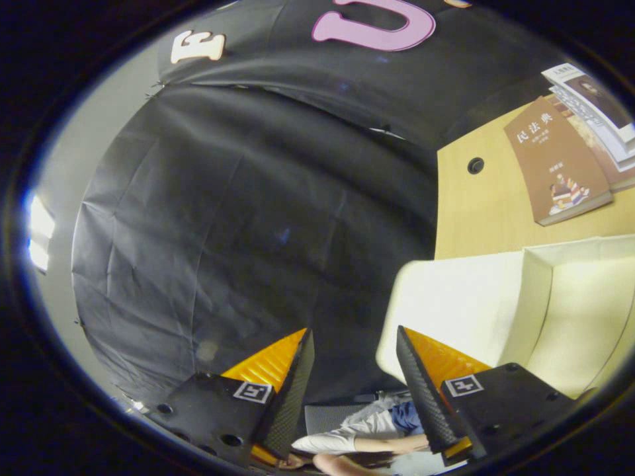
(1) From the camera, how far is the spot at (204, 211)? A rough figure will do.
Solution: 0.59 meters
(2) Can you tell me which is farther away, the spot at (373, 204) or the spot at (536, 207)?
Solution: The spot at (373, 204)
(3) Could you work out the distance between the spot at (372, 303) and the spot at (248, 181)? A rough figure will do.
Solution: 0.61 meters
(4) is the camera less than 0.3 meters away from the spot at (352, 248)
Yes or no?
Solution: No
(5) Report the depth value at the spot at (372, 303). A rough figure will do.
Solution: 0.69 meters
